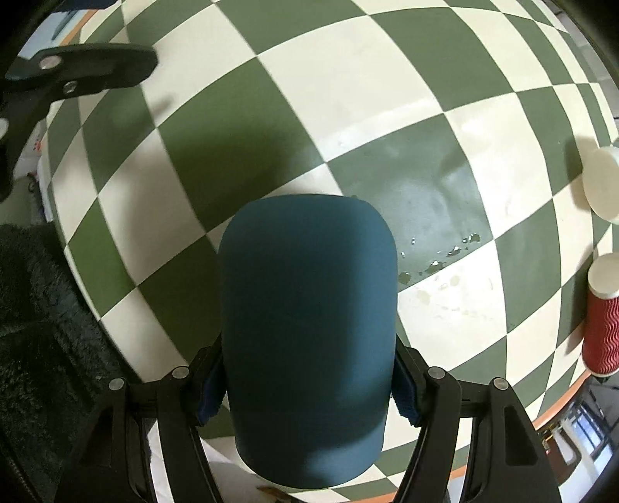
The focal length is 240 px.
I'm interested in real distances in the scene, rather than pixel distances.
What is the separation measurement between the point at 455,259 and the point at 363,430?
13.4 cm

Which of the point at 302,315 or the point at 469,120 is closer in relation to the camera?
the point at 302,315

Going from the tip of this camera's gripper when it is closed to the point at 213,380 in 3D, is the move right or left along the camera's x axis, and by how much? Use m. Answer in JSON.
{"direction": "left", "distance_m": 0.036}

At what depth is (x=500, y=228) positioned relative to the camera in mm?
137

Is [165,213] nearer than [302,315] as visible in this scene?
No

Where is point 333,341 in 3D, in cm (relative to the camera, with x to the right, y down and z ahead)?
(0.8, 2.4, 6.9)

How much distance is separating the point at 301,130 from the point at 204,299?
14.5cm

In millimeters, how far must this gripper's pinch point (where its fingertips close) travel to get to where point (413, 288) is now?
82

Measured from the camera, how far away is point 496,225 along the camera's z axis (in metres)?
0.14

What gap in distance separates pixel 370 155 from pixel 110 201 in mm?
231

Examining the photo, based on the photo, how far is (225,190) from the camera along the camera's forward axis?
0.15m

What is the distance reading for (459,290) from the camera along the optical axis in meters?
0.15

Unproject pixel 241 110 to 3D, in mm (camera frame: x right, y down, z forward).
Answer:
(-45, -106, 137)

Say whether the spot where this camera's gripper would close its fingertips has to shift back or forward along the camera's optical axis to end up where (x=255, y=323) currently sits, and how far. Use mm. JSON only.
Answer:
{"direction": "back", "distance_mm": 57}

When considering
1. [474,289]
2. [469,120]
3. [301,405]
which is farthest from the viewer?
[474,289]

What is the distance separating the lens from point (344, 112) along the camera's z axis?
13.2 centimetres

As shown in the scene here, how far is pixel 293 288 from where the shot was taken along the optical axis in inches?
2.80

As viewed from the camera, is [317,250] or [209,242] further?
[209,242]

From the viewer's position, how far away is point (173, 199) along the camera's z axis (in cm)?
15.9

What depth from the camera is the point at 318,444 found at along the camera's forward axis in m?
0.06

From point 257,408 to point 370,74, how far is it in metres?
0.20

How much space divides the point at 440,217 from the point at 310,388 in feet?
0.45

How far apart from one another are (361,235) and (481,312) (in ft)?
0.52

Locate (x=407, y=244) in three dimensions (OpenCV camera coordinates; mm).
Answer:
(68, -12, 150)

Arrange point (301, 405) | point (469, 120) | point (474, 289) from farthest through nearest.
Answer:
point (474, 289) > point (469, 120) > point (301, 405)

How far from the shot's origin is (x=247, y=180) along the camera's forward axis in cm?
15.0

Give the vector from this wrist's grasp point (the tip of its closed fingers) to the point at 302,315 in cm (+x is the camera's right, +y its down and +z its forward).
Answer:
(-0.2, -2.1, -6.0)
